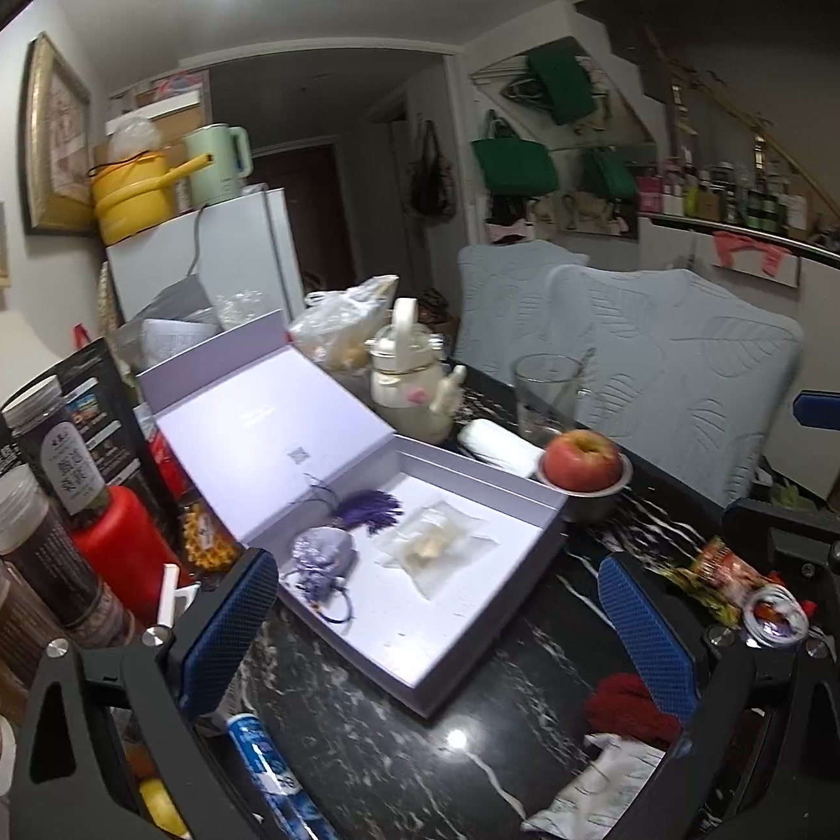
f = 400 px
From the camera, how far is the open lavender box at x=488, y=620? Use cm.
The camera is 27.3 centimeters from the open lavender box at x=488, y=620.

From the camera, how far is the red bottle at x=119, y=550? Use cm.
The camera is 23.4 centimeters from the red bottle at x=119, y=550.

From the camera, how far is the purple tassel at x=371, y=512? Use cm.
The camera is 42.6 centimeters from the purple tassel at x=371, y=512.

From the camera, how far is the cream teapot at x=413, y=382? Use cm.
The camera is 47.1 centimeters from the cream teapot at x=413, y=382.

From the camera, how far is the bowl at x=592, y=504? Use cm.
The camera is 35.3 centimeters from the bowl at x=592, y=504.

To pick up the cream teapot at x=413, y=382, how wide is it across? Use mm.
Close to 112 millimeters.

